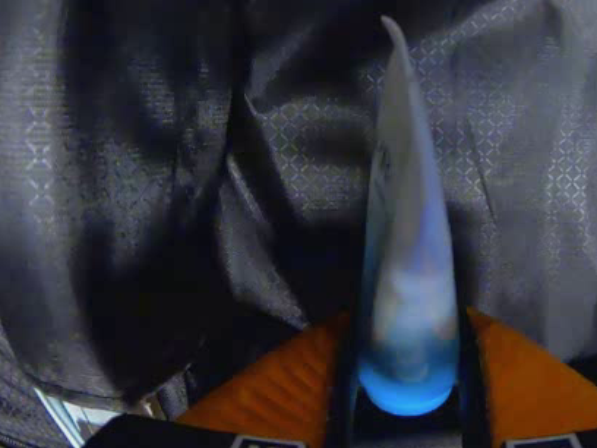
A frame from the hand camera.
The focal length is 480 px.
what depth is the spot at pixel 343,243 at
Roughly 16.0cm from the viewpoint.
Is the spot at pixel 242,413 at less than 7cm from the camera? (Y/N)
N.
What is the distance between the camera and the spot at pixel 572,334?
16.6cm from the camera.
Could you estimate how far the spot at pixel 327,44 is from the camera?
It's 14.0cm away.
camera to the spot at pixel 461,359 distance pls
Around 11.3cm.
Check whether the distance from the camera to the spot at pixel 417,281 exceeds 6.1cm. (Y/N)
Y.
